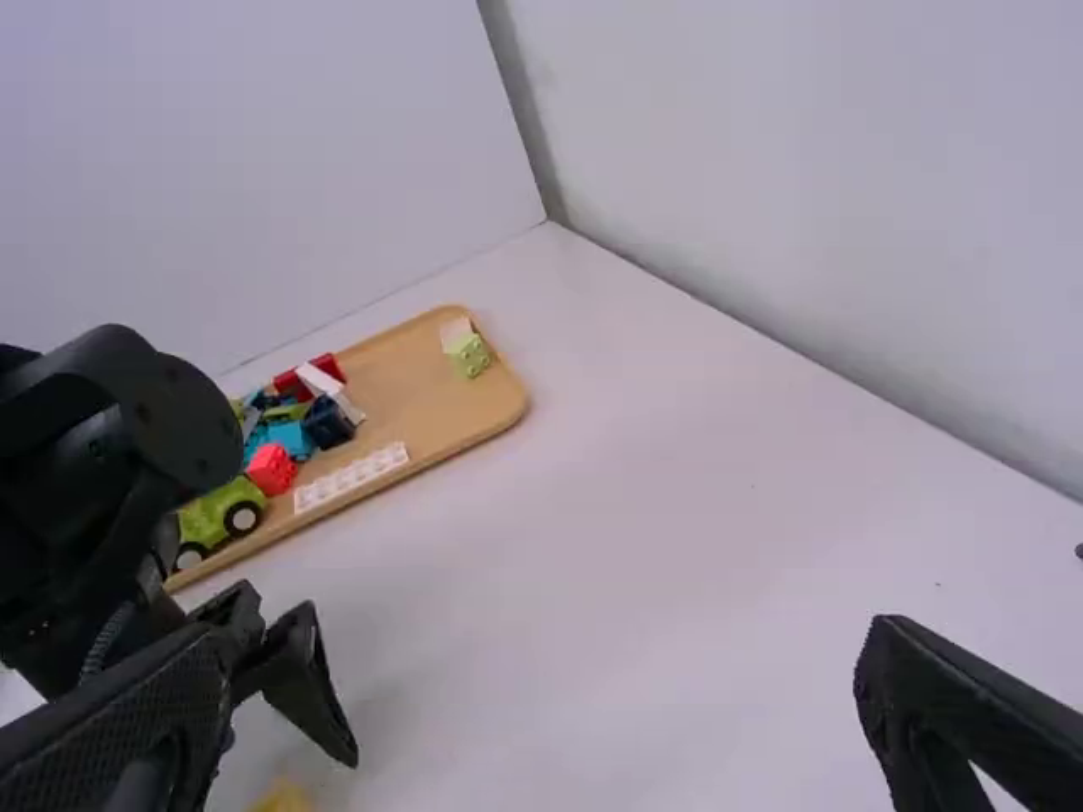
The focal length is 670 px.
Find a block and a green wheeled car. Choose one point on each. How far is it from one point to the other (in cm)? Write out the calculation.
Block: at (273, 469), depth ≈ 54.3 cm
Green wheeled car: at (227, 515), depth ≈ 51.2 cm
Gap across the image ≈ 4.0 cm
Depth gap = 54.3 − 51.2 = 3.1 cm
Total distance = √(gap across the image² + depth gap²) = √(4.0² + 3.1²) = 5.1 cm
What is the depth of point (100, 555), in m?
0.255
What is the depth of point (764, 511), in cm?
39.0
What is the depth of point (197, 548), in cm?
50.0
